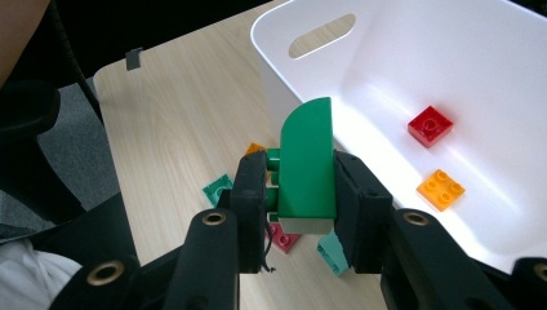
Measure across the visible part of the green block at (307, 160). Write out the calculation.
True span ~ 5.3 cm
Opposite edges: (307, 102), (307, 233)
Span in pixels = 233 - 102 = 131 px
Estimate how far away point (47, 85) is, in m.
0.353
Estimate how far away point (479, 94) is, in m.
0.264
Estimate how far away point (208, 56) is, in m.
0.440
